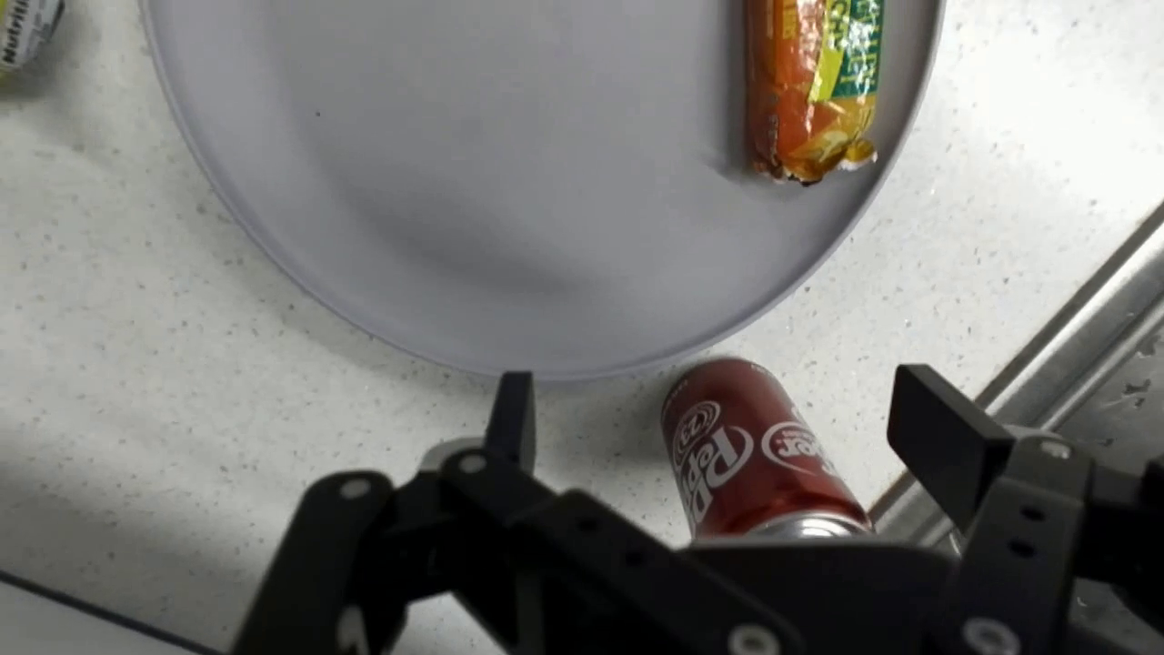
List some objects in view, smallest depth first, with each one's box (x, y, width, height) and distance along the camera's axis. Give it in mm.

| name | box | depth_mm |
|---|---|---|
| orange snack bar | [745, 0, 139, 184] | 220 |
| red soda can | [661, 358, 210, 181] | 224 |
| gray plate | [143, 0, 799, 379] | 256 |
| metal sink | [871, 207, 293, 446] | 305 |

